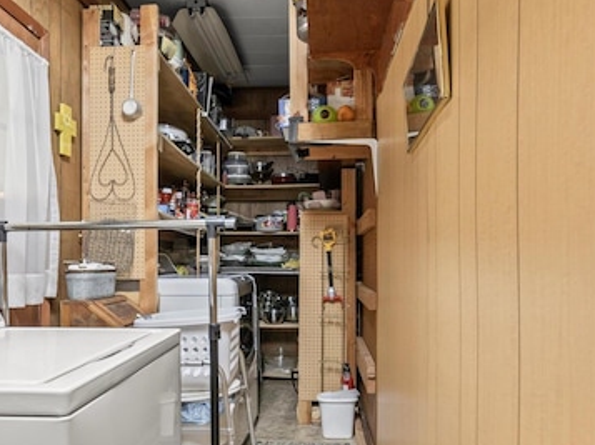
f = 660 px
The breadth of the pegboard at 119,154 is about thirty-two centimetres.
